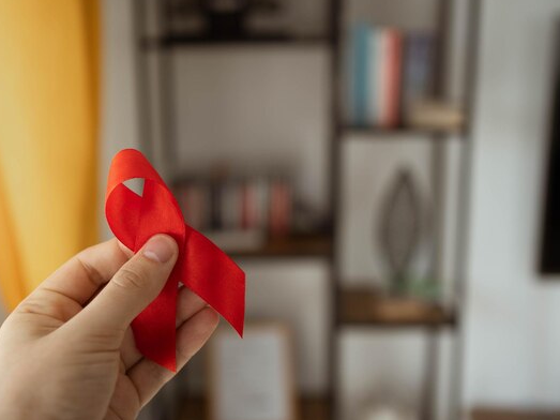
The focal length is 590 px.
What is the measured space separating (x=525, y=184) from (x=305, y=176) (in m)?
0.71

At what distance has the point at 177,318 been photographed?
758mm

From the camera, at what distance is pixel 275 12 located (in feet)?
5.57

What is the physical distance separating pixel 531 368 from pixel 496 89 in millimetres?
959

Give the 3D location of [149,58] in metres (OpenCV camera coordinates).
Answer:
(-0.39, -0.45, 1.73)

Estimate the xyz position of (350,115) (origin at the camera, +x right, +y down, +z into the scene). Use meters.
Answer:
(0.20, -0.27, 1.70)

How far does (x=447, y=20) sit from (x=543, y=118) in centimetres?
43

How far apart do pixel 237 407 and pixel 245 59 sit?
112 centimetres

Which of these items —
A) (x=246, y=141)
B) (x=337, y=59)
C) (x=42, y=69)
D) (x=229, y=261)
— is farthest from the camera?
(x=246, y=141)

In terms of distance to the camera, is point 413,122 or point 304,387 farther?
point 304,387

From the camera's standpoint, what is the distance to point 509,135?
1883 mm

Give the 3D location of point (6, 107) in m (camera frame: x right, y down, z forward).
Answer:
(-0.37, -0.14, 0.78)

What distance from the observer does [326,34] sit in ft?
5.54

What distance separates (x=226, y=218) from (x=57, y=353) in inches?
48.2

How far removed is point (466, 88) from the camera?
1.79 metres

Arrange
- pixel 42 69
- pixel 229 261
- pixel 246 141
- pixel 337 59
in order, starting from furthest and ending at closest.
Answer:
pixel 246 141, pixel 337 59, pixel 42 69, pixel 229 261

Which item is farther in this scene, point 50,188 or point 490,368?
point 490,368

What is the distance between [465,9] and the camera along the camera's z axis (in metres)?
1.82

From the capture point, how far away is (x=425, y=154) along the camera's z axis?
1926mm

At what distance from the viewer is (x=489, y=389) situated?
2.06 metres

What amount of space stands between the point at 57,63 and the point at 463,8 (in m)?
1.33

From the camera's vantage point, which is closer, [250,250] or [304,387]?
[250,250]

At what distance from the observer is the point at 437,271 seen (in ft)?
6.52
